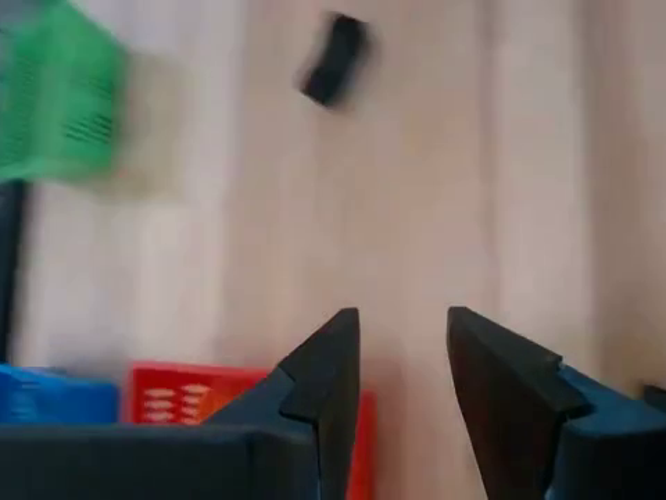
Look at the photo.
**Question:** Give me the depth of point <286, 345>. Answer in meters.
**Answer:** 0.285

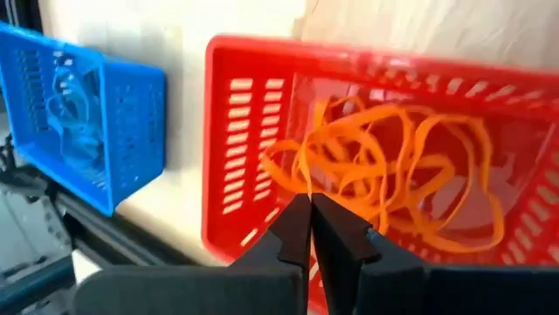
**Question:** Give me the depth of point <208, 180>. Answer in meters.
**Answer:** 0.145

